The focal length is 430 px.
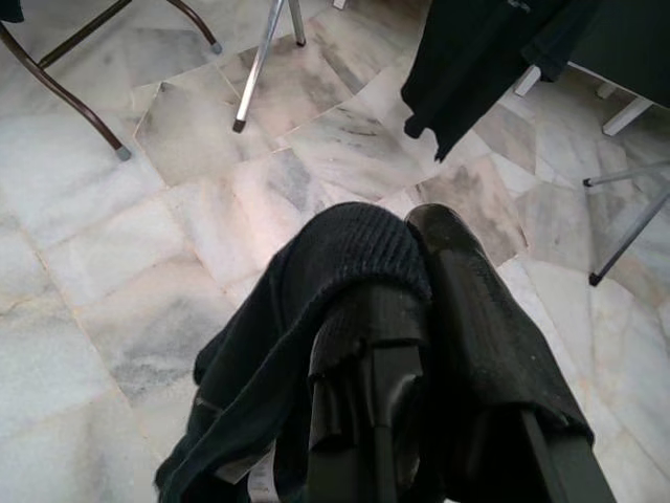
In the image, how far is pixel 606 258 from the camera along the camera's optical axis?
1.239 meters

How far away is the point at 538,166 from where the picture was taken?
1.359 meters

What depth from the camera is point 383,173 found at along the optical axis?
3.764 feet

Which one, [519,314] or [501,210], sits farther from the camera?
[501,210]

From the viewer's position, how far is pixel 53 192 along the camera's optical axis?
868mm

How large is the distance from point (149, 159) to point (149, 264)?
0.263m

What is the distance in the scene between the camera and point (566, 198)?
4.338 ft

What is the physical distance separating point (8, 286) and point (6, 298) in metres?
0.022

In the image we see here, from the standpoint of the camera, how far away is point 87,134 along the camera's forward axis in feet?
3.103

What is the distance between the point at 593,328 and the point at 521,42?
740 millimetres

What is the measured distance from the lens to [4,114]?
0.911 m

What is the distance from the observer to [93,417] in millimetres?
714

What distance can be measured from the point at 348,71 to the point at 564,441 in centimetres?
137.3

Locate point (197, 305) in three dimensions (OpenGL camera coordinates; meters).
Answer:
(-0.278, -0.116, -0.844)

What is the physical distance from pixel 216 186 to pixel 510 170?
0.888 m

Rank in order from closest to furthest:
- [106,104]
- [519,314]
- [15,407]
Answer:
[519,314] < [15,407] < [106,104]

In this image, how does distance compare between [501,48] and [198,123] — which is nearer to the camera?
[501,48]

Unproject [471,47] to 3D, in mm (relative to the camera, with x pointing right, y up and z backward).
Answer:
(300, 443, -930)

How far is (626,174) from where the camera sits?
126.2cm

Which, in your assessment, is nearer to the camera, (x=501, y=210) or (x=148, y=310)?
(x=148, y=310)

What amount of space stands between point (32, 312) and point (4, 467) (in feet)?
0.818

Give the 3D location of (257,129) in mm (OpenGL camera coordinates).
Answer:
(-206, 307, -1096)

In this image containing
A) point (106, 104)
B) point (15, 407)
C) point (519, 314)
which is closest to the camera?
point (519, 314)
